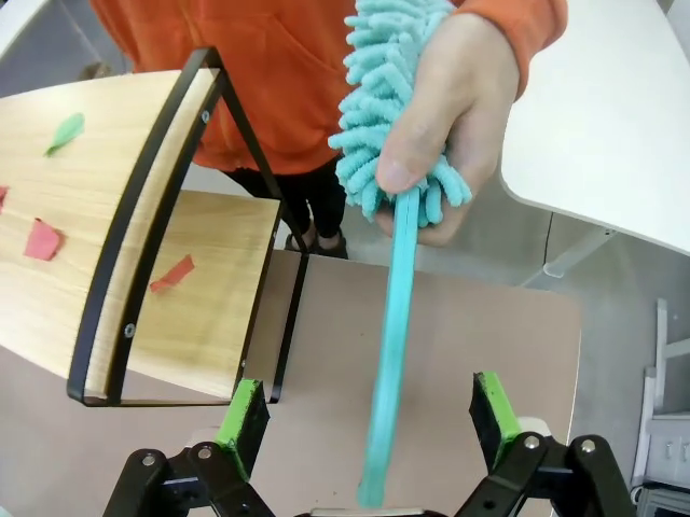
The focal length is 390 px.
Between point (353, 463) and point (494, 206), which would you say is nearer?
point (353, 463)

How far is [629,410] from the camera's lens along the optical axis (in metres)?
1.124

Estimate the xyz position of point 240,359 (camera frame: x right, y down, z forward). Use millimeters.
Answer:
(-85, 81, 346)

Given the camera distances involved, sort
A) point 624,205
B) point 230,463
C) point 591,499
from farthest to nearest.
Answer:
point 624,205 > point 230,463 > point 591,499

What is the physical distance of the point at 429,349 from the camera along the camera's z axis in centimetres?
47.3

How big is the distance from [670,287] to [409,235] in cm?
174.1

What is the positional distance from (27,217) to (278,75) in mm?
357

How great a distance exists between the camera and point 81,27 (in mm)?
1729

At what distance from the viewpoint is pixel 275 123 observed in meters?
0.552

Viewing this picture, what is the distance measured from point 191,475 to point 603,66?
855 millimetres

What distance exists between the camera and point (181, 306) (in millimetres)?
372

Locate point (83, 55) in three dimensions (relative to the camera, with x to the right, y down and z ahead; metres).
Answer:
(-1.410, -1.207, 1.659)

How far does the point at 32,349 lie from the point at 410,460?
413mm

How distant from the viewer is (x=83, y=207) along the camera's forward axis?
0.212 metres

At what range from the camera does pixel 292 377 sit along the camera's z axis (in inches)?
19.44

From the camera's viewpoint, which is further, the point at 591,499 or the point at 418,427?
the point at 418,427

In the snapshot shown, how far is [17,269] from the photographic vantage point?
20.9cm

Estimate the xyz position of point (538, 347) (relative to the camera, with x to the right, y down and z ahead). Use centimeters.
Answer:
(25.8, 9.8, 44.5)

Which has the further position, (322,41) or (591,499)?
(322,41)

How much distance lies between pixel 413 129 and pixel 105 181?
0.189m

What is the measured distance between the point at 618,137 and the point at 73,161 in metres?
0.718

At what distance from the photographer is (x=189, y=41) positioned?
0.408 metres

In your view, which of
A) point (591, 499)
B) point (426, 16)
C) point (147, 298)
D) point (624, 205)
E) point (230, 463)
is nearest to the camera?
point (591, 499)
